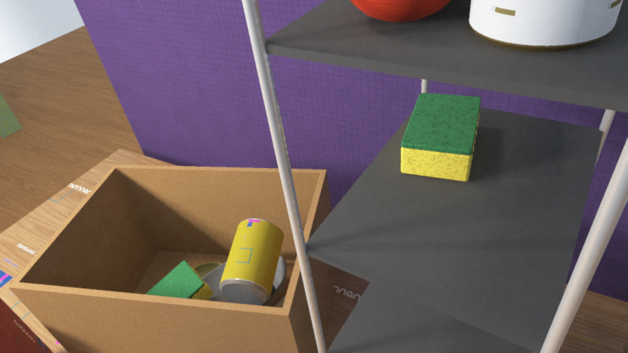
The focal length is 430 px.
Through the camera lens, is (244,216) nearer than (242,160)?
Yes

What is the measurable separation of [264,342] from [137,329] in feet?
0.588

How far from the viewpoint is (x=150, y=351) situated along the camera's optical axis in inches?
24.05

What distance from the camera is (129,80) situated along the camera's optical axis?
3.648ft

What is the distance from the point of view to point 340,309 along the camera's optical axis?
2.404 feet

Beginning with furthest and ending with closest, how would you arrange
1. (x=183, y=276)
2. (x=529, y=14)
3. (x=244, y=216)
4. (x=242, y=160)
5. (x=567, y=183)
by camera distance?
(x=242, y=160) → (x=244, y=216) → (x=183, y=276) → (x=567, y=183) → (x=529, y=14)

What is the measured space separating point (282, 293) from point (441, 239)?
471 millimetres

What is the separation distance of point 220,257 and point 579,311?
2.058 feet

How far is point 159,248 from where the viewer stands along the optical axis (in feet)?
2.888

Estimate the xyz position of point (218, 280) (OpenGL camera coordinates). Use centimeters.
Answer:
(-17.0, -18.5, -76.7)

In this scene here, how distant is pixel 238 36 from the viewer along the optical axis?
83.6 cm

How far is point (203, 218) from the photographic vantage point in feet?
2.606

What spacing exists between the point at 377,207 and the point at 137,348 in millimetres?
436

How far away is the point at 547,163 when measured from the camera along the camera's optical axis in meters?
0.409

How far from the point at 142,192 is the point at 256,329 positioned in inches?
15.27

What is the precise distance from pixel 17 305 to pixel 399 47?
2.979 ft

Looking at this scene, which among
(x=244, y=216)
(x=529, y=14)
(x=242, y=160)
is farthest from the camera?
(x=242, y=160)

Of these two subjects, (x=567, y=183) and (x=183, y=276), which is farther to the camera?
(x=183, y=276)

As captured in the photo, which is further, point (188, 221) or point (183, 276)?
point (188, 221)

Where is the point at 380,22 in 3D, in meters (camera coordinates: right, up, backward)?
(0.039, 0.090, -0.253)

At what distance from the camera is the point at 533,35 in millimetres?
194

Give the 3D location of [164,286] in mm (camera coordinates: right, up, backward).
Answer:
(-232, -170, -671)

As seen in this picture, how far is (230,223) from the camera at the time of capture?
788 mm
